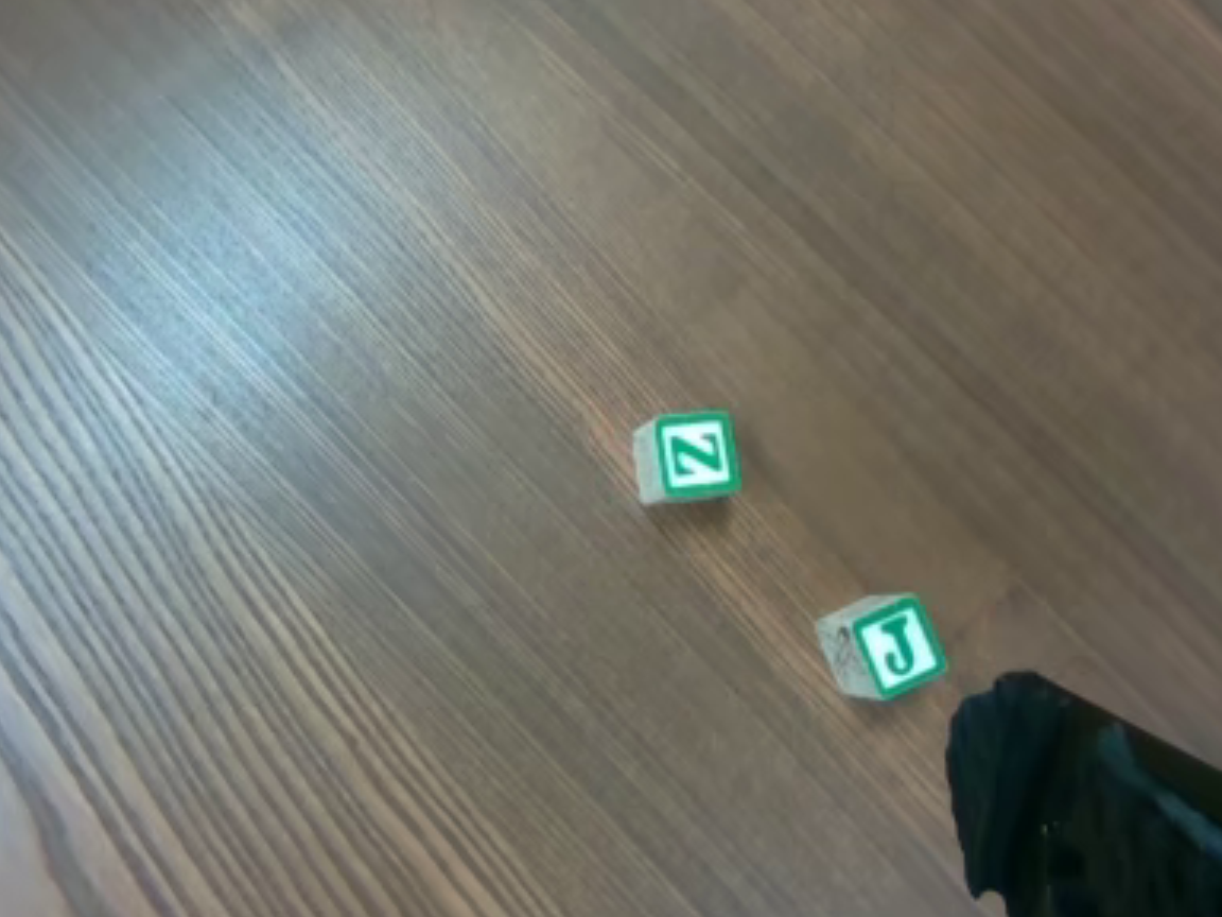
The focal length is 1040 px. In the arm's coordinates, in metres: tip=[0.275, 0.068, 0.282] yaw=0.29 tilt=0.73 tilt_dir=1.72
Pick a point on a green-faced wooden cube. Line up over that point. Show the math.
Green-faced wooden cube: pixel (879, 638)
Going straight down, the gripper lands at: (383, 668)
Gap right in the picture: about 0.179 m
Gap up in the picture: about 0.011 m
Picture right, in the arm's axes = (cos(yaw), sin(yaw)) = (cos(0.29), sin(0.29)) = (0.958, 0.286)
Picture up, in the arm's axes = (-sin(yaw), cos(yaw)) = (-0.286, 0.958)
Move = gap right * picture right + gap up * picture up = 0.179 * (0.958, 0.286) + 0.011 * (-0.286, 0.958) = (0.168, 0.062) m
New position = tip + move = (0.275, 0.068) + (0.168, 0.062) = (0.443, 0.130) m
Length of the move = sqrt(0.168^2 + 0.062^2) = 0.179 m
Lined up before moving (within 0.02 m)? 0.179 >= 0.02, so no
